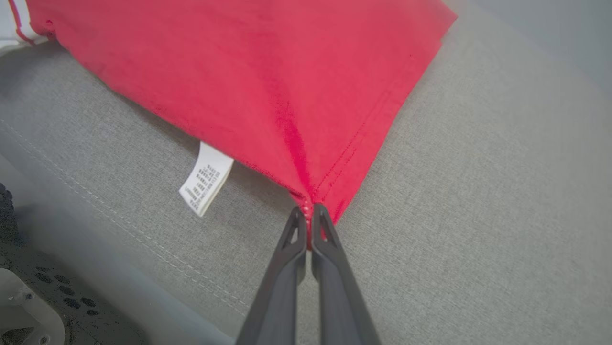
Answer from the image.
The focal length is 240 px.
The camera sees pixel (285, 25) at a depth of 185 millimeters.
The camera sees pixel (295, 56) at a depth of 177 millimeters.
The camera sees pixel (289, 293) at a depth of 64 millimeters.
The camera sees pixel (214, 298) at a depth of 138 millimeters.
